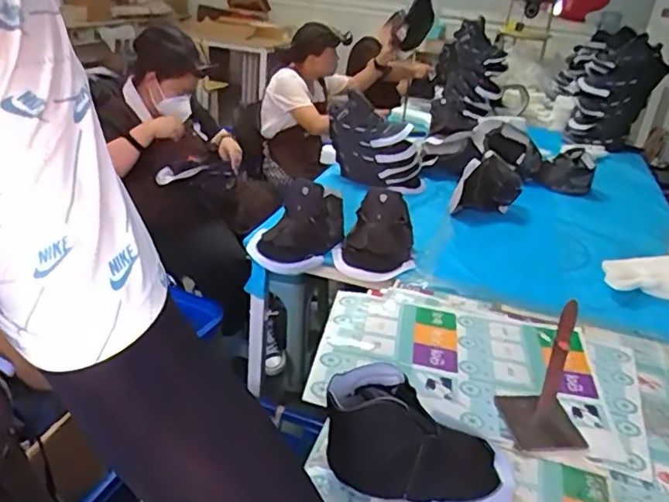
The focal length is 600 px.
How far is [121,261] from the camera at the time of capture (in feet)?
1.056

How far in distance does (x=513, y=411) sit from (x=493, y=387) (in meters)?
0.063

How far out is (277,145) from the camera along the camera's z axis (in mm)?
2759

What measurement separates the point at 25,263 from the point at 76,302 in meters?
0.031

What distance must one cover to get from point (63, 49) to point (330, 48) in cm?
264.8

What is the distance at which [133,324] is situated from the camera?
12.92 inches

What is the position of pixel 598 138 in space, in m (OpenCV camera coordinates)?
(1.142, -0.486, 2.572)

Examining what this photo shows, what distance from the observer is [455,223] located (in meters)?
1.768

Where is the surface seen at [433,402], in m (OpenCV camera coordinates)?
(0.172, 0.262, 1.031)

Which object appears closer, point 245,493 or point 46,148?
point 46,148

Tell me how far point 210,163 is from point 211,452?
1.840m

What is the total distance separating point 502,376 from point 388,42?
208.5 centimetres

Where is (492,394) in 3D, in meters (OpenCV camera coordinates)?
(0.282, 0.257, 1.068)

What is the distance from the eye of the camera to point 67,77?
0.303m

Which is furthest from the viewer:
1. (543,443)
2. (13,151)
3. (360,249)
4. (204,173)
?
(204,173)

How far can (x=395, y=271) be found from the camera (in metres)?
1.449

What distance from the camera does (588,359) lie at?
3.977ft

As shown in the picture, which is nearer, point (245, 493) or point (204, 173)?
point (245, 493)

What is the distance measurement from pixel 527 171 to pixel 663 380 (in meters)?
1.158

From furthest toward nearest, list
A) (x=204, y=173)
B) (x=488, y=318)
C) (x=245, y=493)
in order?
1. (x=204, y=173)
2. (x=488, y=318)
3. (x=245, y=493)

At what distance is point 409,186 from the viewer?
2.062 metres

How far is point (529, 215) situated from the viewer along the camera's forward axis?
1.814 meters

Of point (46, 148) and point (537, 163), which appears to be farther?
point (537, 163)
